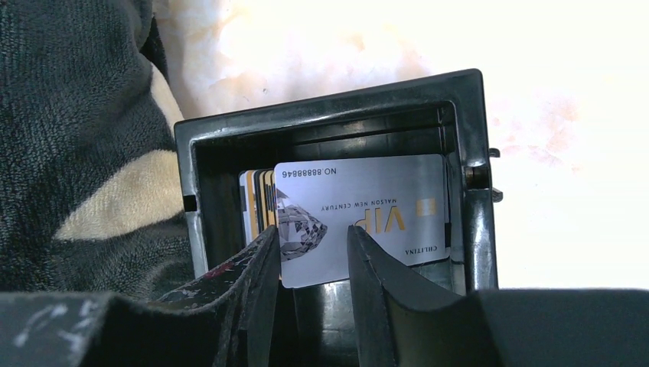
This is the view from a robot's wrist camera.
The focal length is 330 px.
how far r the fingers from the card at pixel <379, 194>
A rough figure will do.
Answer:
approx. 3 cm
